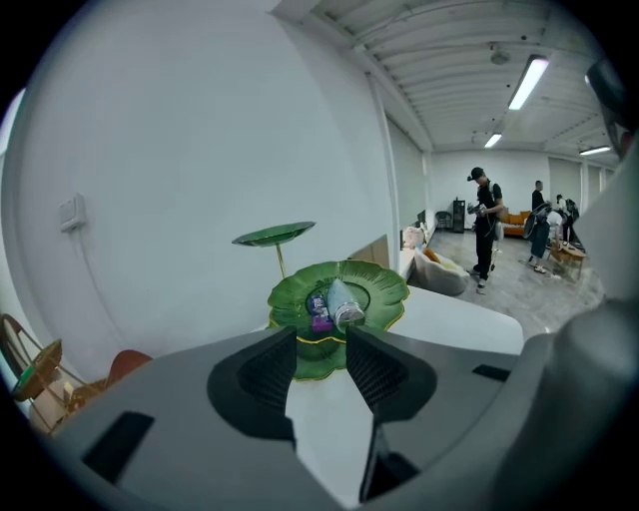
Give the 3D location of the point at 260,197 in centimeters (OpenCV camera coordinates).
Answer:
(-22.5, -20.5, 51.1)

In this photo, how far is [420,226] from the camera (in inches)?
126.19

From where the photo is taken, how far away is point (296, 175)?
606mm

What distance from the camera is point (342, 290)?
0.192 meters

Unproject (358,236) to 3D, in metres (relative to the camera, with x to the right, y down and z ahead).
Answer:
(0.254, -0.116, 1.003)

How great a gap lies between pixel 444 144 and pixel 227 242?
6006 mm

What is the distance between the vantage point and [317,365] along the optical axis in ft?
0.804

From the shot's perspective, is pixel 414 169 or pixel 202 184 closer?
pixel 202 184

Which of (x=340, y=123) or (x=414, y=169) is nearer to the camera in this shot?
(x=340, y=123)

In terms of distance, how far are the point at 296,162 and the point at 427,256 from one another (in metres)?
2.243

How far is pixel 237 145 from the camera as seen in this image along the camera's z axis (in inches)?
16.35

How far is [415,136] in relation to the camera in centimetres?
262.8

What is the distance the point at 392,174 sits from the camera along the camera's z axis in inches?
51.75

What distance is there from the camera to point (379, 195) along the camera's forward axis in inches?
47.00

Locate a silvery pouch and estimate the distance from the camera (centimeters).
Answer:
[344, 304], 15.8 centimeters

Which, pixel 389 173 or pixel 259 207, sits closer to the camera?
pixel 259 207

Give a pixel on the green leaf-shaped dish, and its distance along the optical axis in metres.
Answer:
(384, 288), 0.220 metres

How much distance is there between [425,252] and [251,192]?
240.8 cm

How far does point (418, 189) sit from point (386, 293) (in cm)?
391.4
